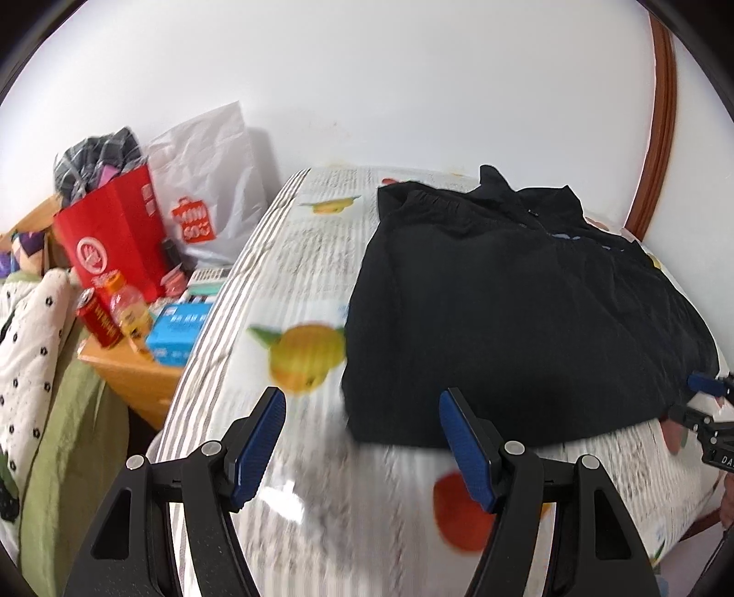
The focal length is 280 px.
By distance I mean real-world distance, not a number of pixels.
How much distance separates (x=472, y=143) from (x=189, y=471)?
2.033 ft

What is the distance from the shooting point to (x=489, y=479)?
0.063 meters

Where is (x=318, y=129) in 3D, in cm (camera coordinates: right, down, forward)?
(-8.4, -35.9, 44.8)

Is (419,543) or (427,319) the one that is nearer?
(419,543)

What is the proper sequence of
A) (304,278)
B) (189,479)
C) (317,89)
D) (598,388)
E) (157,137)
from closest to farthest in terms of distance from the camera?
1. (189,479)
2. (598,388)
3. (304,278)
4. (157,137)
5. (317,89)

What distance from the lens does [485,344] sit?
17.1cm

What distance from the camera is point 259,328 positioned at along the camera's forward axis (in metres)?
0.204

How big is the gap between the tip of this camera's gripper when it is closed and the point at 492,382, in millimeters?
83

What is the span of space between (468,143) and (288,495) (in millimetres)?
608

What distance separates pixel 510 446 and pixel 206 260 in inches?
21.98

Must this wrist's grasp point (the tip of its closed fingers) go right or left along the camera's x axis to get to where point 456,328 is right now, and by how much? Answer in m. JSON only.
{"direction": "right", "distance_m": 0.063}

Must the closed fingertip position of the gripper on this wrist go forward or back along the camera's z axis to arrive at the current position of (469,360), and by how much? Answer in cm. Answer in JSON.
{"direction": "forward", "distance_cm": 3.4}

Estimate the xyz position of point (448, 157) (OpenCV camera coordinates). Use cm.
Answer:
(17.4, -32.0, 48.1)

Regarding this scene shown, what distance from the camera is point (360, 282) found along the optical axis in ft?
0.694

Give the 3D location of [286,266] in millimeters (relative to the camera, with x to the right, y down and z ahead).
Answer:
(-73, -48, 260)

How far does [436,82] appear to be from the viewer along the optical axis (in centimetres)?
38.2

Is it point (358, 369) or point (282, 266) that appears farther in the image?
point (282, 266)

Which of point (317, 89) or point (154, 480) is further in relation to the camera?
point (317, 89)

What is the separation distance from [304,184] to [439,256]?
300 millimetres

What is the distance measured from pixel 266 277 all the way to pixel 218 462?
204 millimetres

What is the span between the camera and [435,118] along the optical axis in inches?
16.90

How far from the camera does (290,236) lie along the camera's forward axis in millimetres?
299

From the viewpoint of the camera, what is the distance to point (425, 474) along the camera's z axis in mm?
133

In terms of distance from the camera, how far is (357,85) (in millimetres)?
390

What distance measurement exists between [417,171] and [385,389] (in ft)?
1.579

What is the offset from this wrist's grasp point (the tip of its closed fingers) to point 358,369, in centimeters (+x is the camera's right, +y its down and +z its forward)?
(-0.2, -0.4, 3.4)

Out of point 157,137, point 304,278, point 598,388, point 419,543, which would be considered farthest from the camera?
point 157,137
